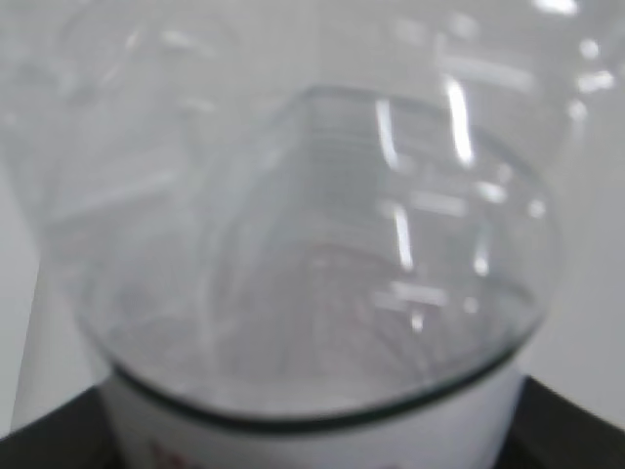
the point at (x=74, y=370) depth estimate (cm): 38.9
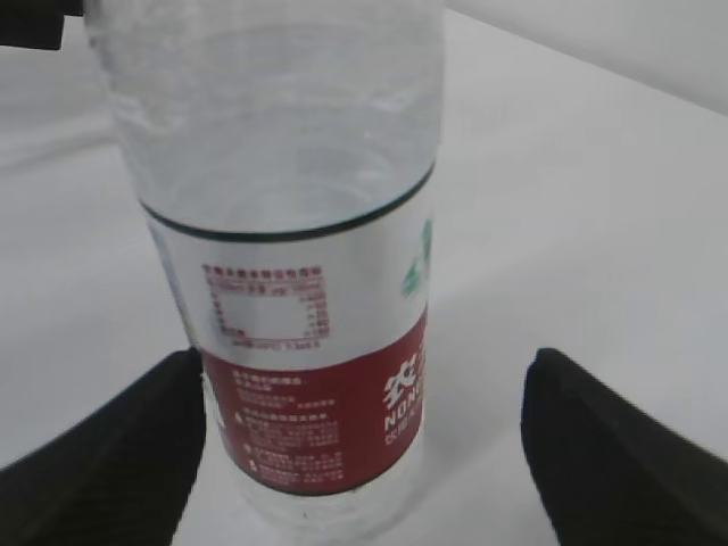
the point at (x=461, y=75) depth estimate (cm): 46.4
